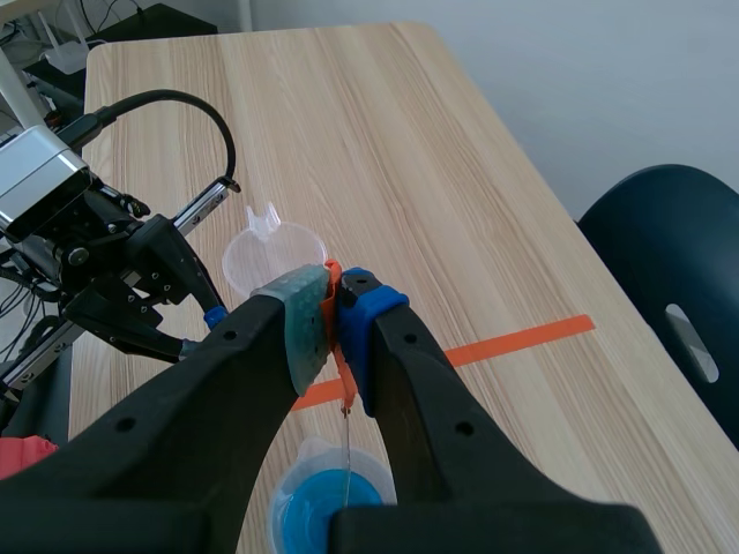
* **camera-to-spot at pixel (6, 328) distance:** 1143 millimeters
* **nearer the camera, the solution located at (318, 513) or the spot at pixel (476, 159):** The solution located at (318, 513)
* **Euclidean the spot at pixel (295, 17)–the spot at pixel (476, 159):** 896 millimeters
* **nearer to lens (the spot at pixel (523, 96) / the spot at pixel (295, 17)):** The spot at pixel (523, 96)
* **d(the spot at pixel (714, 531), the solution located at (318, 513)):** 352 millimeters
